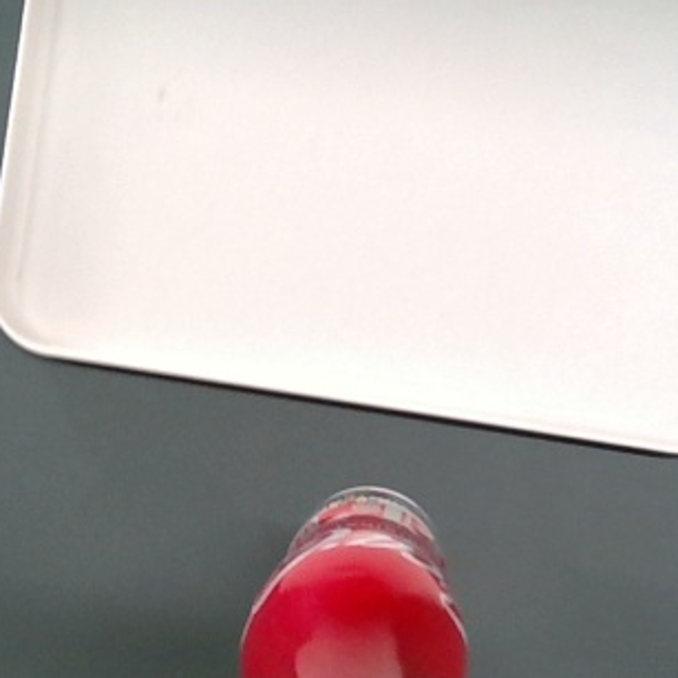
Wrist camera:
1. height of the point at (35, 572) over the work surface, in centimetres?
Roughly 0.0 centimetres.
